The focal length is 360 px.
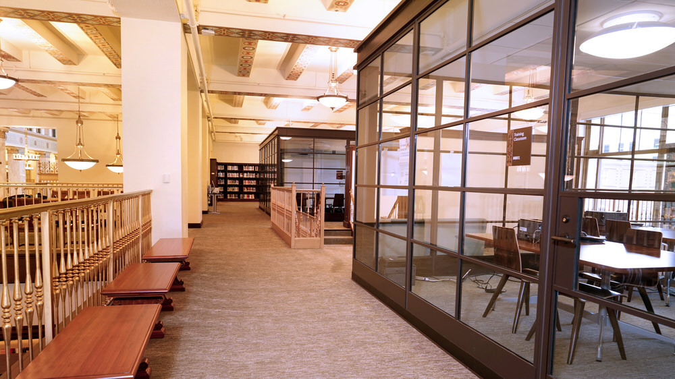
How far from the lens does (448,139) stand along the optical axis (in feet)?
9.20

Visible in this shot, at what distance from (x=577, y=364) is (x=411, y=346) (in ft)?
3.60

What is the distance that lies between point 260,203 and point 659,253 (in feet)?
47.6

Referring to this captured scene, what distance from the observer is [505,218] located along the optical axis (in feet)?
7.73

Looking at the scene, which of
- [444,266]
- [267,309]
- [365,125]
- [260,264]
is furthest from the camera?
[260,264]

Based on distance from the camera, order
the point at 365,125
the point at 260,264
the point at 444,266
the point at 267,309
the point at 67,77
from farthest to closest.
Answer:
the point at 67,77 > the point at 260,264 > the point at 365,125 > the point at 267,309 > the point at 444,266

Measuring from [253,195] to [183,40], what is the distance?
50.9 feet

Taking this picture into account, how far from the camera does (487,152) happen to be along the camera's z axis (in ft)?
7.93

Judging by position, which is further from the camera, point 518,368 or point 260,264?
point 260,264

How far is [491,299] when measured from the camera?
2754mm

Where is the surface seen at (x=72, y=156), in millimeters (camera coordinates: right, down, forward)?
(-8986, -1133, 12133)

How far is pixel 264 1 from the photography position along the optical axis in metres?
5.28

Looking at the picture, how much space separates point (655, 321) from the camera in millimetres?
1428

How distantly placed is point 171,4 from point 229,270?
3.50m

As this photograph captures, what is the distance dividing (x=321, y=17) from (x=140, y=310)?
4.94 metres

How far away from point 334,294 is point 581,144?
9.70 ft

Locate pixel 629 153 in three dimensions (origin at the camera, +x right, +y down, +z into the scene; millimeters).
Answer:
(1223, -151, 1499)

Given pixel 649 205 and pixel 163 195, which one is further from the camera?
pixel 163 195

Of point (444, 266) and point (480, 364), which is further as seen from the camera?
point (444, 266)

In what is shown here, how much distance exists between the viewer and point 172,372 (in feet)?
7.55

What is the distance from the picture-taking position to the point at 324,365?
2.46m

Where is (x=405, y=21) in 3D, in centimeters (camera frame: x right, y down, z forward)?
(64, -157, 336)

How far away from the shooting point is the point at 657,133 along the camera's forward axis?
4.58 ft
